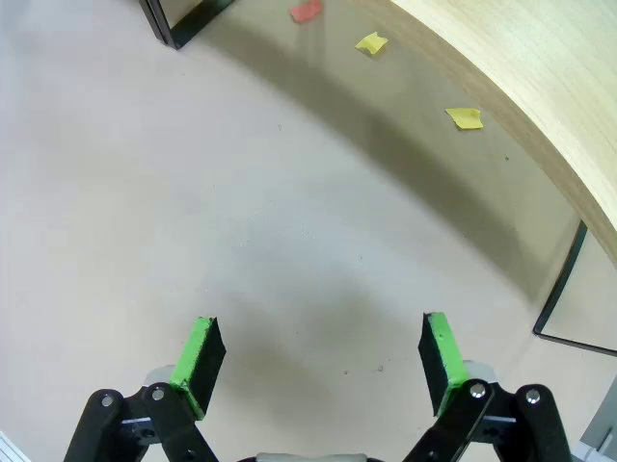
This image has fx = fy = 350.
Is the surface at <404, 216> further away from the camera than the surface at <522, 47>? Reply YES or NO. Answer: YES
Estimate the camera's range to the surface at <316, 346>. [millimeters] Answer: Maybe 238mm.
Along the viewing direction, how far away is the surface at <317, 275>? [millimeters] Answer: 242mm, roughly.
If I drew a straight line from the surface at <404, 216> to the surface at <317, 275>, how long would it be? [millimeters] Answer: That's roughly 78mm.
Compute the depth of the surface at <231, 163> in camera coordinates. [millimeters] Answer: 241mm or so.
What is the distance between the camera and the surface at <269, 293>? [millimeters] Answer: Roughly 238mm.
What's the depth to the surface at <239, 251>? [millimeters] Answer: 238mm.
